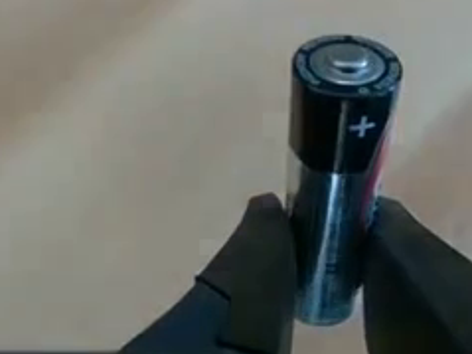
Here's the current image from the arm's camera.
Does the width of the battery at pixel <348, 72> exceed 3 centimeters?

no

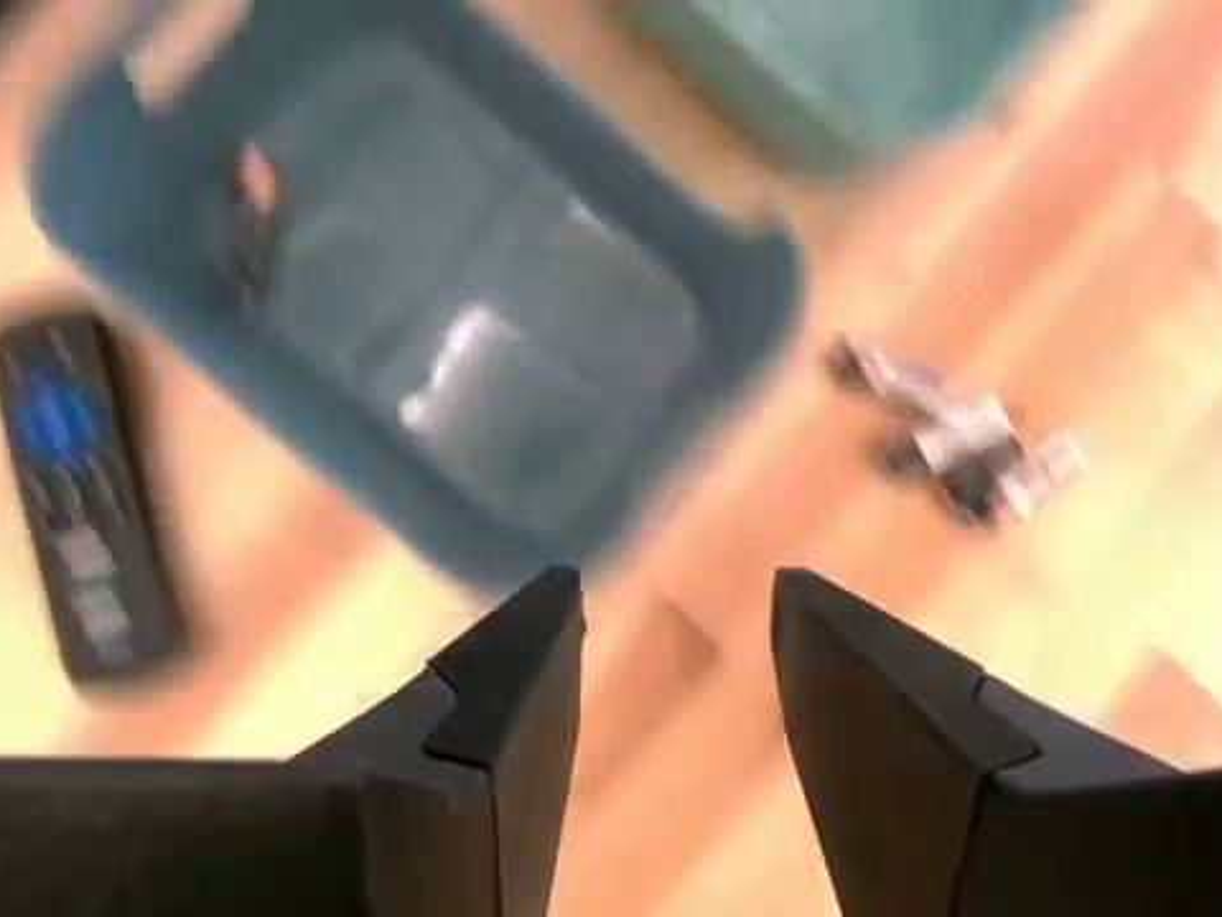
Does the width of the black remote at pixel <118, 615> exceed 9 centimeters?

no

